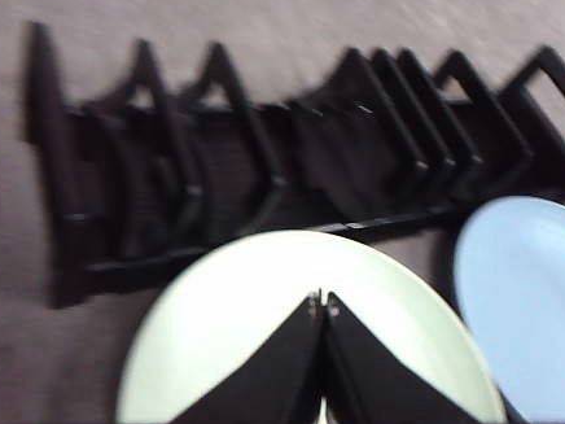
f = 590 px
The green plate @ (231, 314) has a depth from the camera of 33 centimeters.
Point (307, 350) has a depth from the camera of 10 centimeters.
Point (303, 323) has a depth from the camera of 11 centimeters.
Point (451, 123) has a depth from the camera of 38 centimeters.
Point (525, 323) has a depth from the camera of 40 centimeters.
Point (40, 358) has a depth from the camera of 29 centimeters.
